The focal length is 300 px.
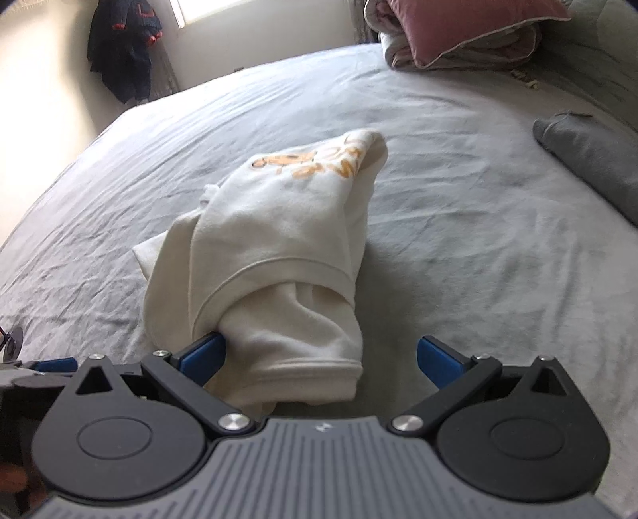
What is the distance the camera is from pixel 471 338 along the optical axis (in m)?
0.183

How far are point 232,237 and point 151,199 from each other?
1.307ft

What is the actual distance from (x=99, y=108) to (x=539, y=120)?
269.9cm

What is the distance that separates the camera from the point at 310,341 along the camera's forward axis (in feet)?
0.390

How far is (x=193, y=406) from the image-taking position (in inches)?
2.44

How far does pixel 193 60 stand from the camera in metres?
1.916

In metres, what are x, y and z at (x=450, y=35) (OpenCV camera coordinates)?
(0.279, -0.494, 0.449)

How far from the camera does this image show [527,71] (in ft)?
1.688

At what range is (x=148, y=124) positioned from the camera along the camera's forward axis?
912 millimetres

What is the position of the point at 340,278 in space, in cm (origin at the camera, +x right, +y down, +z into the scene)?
(0.9, 0.6, 13.4)

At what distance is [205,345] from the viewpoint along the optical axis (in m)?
0.110

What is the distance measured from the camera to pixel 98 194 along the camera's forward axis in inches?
21.51

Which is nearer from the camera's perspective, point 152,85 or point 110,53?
point 110,53

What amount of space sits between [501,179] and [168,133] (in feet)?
2.665

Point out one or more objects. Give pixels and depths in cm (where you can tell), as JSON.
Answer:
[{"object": "grey garment", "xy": [589, 159]}, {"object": "cream sweatshirt", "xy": [275, 255], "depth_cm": 12.7}, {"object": "grey bed", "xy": [458, 191], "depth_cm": 28.6}, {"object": "pink pillow", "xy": [458, 28], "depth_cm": 42.6}]

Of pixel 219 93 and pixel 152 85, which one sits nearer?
pixel 219 93

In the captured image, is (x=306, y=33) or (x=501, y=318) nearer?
(x=501, y=318)

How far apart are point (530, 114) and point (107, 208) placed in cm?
81.0
